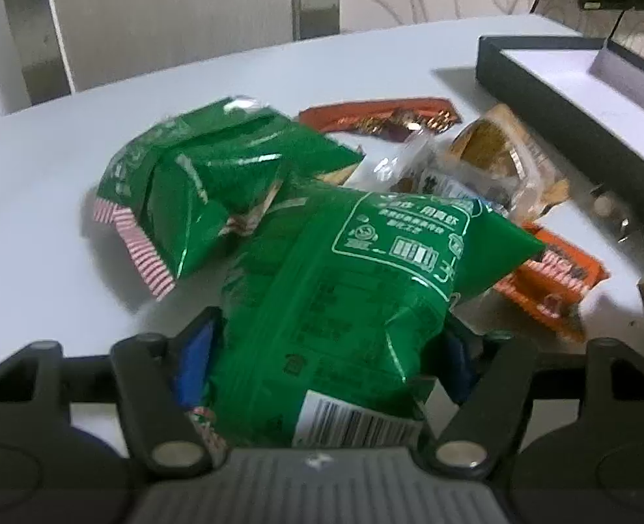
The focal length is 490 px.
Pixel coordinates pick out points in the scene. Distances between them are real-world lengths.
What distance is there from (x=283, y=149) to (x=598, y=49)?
0.389 metres

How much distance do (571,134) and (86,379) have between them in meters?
0.323

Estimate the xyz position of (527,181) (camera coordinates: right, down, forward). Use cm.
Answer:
(11.7, -4.3, 25.4)

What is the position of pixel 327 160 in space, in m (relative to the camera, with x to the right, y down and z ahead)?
(0.003, -0.050, 0.237)

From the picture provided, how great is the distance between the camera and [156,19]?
18.16 inches

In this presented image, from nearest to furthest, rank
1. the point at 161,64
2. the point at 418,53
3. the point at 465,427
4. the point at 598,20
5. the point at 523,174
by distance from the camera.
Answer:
1. the point at 465,427
2. the point at 523,174
3. the point at 418,53
4. the point at 161,64
5. the point at 598,20

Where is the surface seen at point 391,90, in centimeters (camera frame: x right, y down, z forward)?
(5.9, -14.4, 38.8)

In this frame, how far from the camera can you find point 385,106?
1.113 ft

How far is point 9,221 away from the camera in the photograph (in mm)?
269

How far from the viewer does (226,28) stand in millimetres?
501

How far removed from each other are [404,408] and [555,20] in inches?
34.76

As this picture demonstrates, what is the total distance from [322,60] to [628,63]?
313mm

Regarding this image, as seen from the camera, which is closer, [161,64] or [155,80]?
[155,80]

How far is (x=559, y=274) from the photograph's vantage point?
202 millimetres

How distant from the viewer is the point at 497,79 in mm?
363

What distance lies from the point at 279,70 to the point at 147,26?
179mm

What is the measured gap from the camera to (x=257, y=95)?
384mm

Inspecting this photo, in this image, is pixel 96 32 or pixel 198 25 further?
pixel 198 25

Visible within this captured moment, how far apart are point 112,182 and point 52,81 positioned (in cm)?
32.2

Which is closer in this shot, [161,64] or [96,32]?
[96,32]

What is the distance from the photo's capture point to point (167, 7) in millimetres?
456

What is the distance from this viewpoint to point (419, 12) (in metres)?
0.635

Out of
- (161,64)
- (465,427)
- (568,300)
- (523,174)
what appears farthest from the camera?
(161,64)
